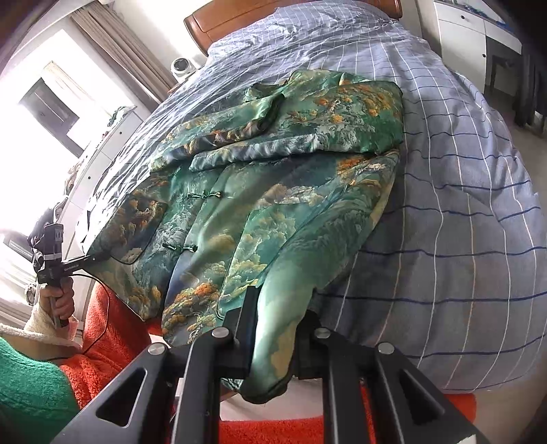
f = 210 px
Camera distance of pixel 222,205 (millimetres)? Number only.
273
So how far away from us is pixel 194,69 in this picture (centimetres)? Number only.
166.1
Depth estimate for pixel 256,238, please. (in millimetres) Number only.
226
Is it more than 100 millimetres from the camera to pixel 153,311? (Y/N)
Y
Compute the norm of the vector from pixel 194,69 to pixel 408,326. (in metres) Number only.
2.626
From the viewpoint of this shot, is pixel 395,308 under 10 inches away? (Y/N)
Y
